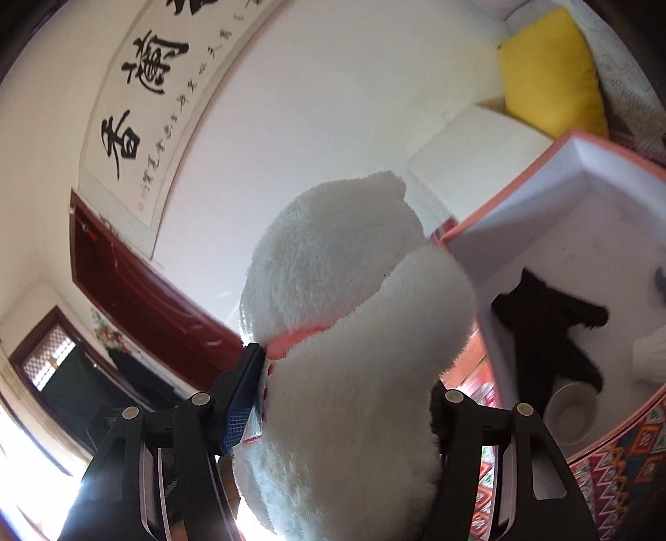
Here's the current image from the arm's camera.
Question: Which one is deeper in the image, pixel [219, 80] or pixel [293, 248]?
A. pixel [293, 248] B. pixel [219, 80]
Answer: B

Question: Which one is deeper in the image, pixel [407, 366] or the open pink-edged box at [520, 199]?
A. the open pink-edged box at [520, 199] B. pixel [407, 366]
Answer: A

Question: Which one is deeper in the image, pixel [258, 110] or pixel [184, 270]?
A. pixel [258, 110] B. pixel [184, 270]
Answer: B

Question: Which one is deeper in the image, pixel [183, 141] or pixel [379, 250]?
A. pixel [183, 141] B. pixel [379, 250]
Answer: A

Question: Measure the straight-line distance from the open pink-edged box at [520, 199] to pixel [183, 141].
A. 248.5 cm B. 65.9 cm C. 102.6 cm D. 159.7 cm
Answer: C

